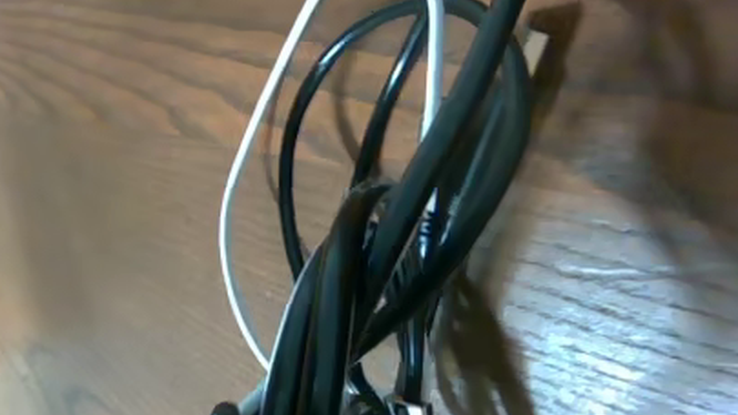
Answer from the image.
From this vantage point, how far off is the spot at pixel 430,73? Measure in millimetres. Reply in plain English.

The spot at pixel 430,73 is at a depth of 152 mm.

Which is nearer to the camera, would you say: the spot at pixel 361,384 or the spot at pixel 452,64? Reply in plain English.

Of the spot at pixel 361,384 and the spot at pixel 452,64, the one in front from the camera's view is the spot at pixel 452,64.

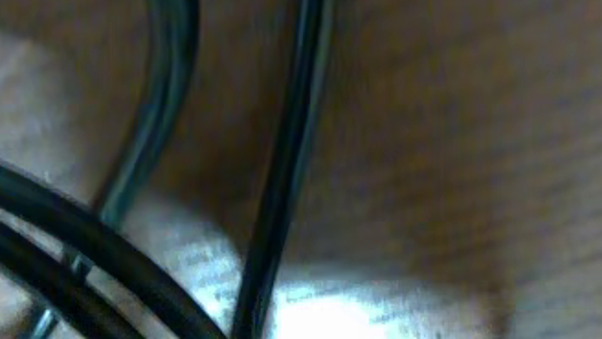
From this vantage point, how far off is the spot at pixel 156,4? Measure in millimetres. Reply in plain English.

The spot at pixel 156,4 is at a depth of 73 mm.

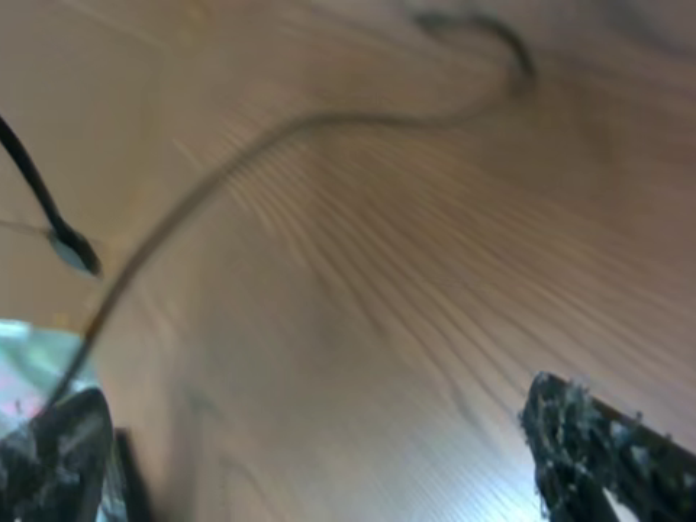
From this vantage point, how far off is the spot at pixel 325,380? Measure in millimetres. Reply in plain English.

The spot at pixel 325,380 is at a depth of 377 mm.

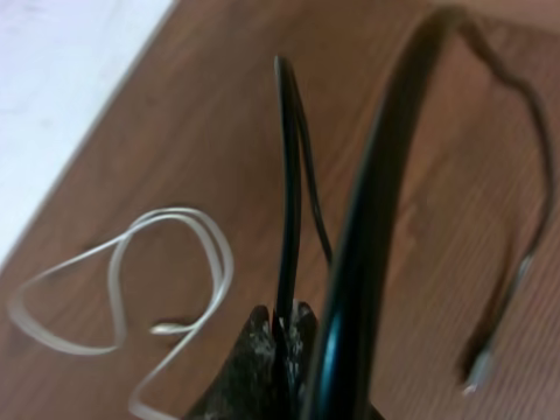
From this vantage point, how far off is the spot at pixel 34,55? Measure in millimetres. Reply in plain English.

The spot at pixel 34,55 is at a depth of 337 mm.

